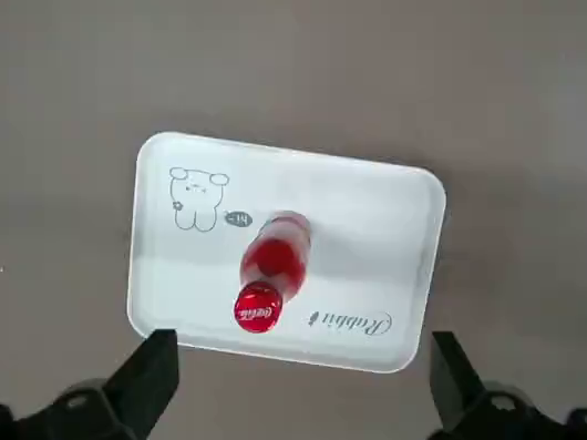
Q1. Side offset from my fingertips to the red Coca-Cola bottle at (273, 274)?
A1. Roughly 3.2 centimeters to the left.

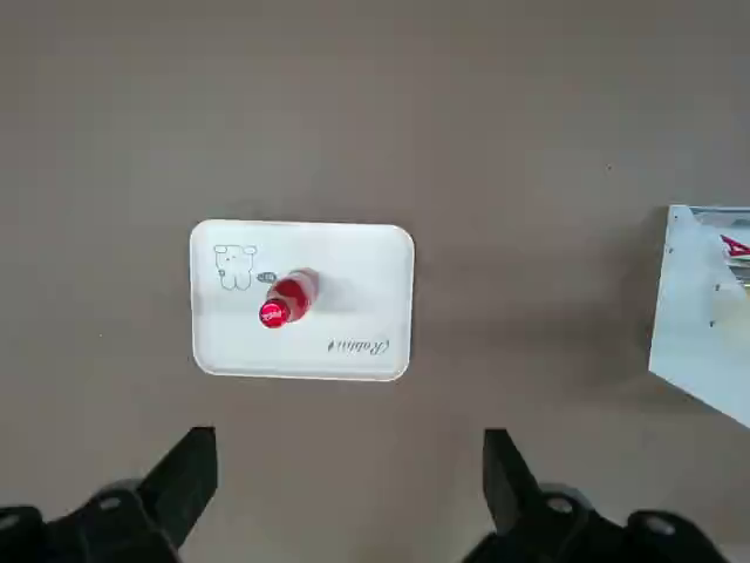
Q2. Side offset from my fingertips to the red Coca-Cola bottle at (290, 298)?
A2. Roughly 9.1 centimeters to the left.

